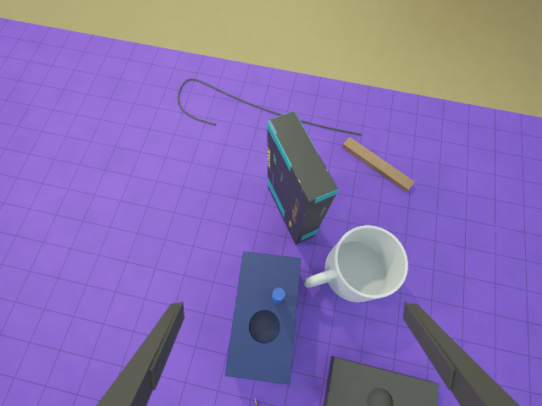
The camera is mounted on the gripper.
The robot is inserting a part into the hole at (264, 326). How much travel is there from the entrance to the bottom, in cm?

about 2.5 centimetres

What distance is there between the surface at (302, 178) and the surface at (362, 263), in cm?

about 20.3 centimetres

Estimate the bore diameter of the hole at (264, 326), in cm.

about 3.4 centimetres

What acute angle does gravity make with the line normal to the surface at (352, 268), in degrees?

about 0 deg

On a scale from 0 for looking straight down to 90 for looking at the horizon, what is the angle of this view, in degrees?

about 20 deg

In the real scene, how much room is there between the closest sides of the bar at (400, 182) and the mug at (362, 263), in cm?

about 10.0 centimetres

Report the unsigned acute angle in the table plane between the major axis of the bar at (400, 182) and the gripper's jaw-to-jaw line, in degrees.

about 40 deg

